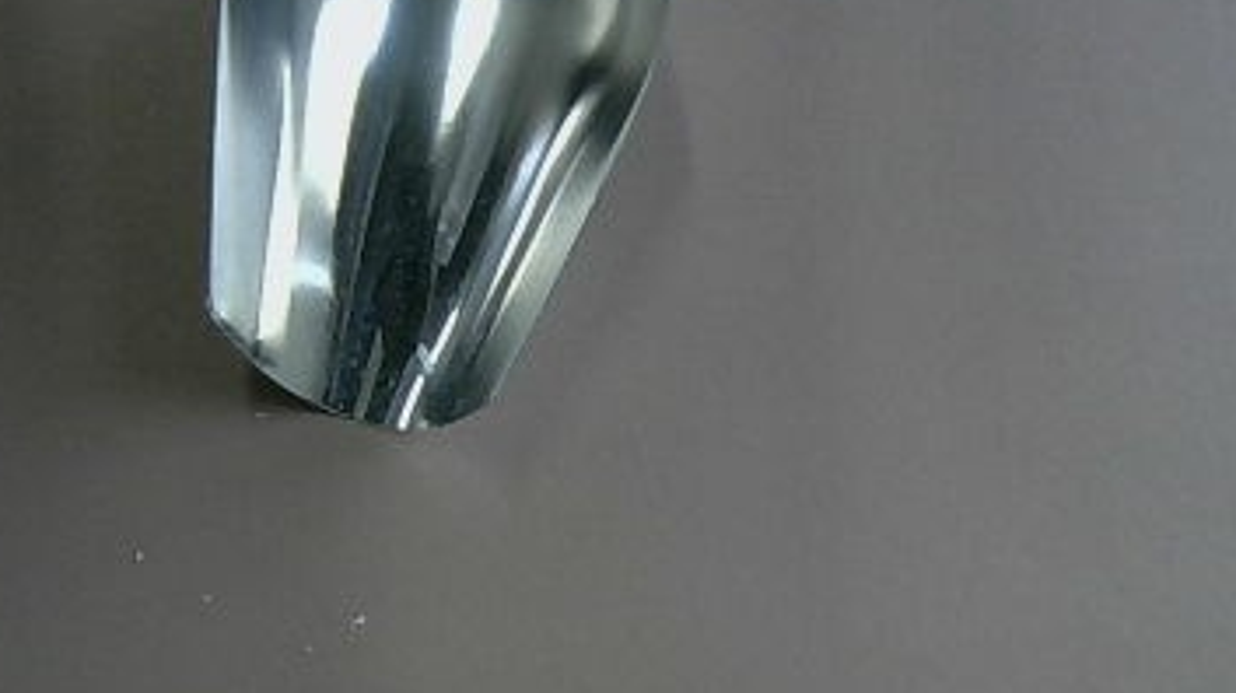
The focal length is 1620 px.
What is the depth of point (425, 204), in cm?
36.5
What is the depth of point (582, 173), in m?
0.36
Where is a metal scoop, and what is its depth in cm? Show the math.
Location: (439, 120)
Endpoints: (215, 36), (652, 56)
Span in the image = √((652 − 215)² + (56 − 36)²) = 437 px
Actual span ≈ 9.5 cm
Distance = focal length × actual span / span in the image = 1620 × 9.5 / 437 = 35.2 cm
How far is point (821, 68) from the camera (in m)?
0.39
